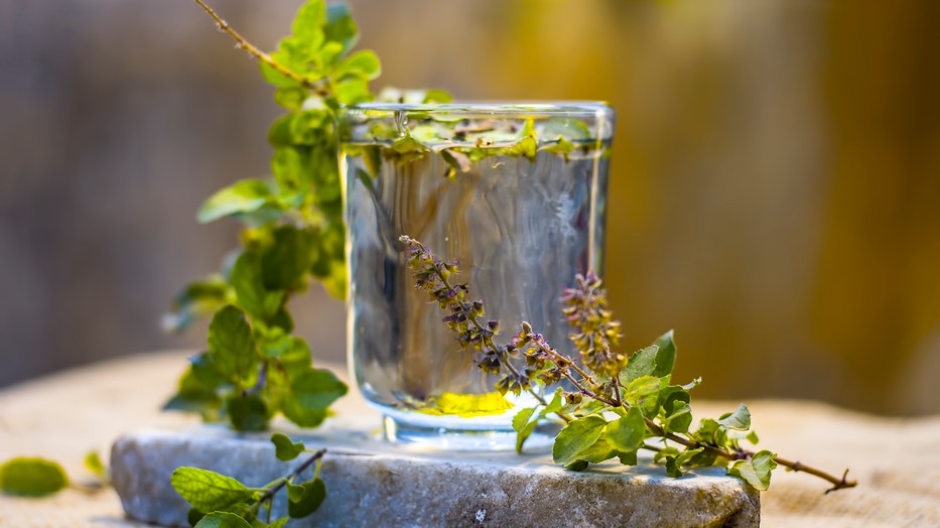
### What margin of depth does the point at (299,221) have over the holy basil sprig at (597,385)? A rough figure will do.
Depth difference is 9 cm.

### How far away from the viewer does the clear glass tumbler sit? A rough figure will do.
About 40 cm.

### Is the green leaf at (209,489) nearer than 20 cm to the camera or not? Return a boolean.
False

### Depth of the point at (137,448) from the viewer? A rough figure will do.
About 43 cm.

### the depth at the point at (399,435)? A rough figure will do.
It's roughly 42 cm from the lens.

